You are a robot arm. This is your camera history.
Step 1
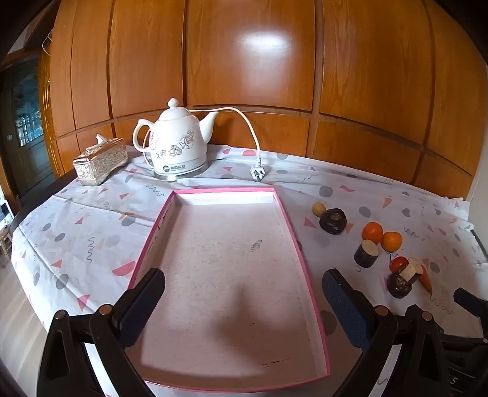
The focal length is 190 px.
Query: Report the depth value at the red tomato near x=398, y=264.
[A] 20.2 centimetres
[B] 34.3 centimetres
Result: [A]
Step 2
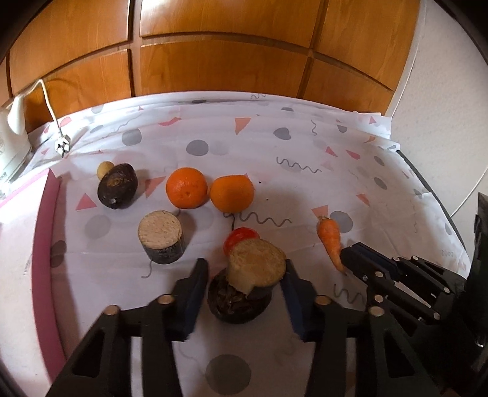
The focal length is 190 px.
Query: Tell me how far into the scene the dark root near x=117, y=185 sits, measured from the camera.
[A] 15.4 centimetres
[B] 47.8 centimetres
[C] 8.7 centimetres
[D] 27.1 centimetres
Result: [A]
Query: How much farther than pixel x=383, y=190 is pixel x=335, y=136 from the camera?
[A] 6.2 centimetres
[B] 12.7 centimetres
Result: [A]
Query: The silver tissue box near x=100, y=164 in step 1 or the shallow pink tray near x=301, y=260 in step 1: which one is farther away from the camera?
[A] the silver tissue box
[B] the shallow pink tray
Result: [A]
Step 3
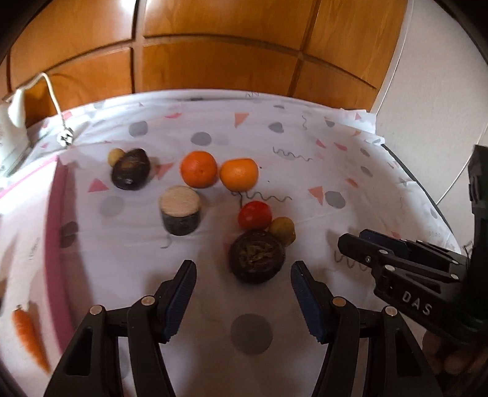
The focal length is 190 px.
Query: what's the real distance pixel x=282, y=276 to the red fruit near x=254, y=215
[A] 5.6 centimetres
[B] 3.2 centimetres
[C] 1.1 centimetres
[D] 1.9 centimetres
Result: [A]
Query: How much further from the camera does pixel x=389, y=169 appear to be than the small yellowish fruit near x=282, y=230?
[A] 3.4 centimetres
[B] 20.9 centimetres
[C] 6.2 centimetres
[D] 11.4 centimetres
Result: [B]
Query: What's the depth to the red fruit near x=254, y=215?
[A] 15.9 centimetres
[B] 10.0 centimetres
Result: [A]
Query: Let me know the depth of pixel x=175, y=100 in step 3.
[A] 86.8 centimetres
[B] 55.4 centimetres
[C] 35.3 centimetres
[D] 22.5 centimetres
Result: [C]
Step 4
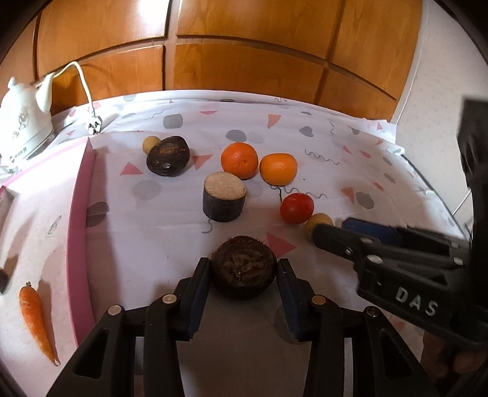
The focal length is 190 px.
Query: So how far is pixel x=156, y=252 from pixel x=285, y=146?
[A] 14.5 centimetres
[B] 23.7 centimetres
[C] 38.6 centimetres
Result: [B]
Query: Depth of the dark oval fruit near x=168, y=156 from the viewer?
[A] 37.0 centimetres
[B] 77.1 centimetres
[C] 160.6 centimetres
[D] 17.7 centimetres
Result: [D]
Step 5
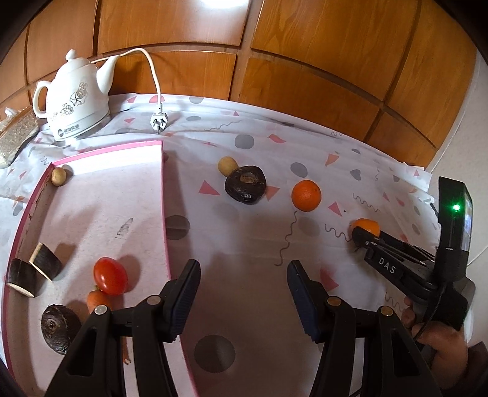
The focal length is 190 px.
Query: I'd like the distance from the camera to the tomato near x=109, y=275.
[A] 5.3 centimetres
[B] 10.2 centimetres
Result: [B]
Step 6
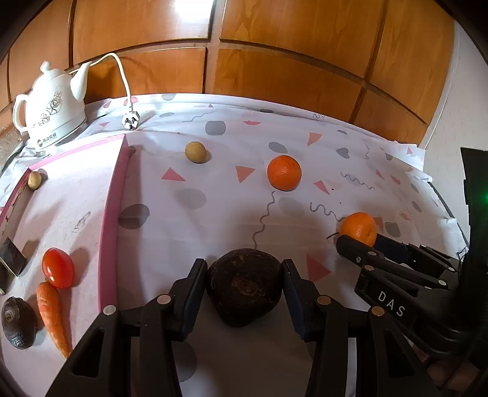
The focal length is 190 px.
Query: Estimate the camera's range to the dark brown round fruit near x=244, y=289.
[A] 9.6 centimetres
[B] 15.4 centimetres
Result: [A]
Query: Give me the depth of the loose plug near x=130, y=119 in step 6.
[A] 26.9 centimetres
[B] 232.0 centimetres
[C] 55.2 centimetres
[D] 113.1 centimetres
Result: [A]
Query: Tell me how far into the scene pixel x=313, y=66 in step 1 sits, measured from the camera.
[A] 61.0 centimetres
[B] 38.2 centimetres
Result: [B]
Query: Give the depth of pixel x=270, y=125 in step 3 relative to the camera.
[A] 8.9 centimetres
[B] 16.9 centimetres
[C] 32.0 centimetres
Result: [C]
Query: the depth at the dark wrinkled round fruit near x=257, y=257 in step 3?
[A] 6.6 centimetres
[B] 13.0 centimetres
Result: [B]
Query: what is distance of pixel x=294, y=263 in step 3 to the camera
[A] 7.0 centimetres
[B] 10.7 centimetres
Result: [B]
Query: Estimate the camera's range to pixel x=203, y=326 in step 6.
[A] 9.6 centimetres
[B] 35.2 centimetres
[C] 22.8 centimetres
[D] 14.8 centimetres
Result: [A]
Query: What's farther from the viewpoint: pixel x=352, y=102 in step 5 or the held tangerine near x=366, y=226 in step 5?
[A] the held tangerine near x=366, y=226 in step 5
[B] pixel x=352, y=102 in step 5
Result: [B]
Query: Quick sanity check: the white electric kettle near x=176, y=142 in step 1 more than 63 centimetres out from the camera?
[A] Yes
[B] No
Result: [B]
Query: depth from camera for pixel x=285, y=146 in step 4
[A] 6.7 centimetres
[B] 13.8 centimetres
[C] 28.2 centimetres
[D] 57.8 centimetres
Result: [C]
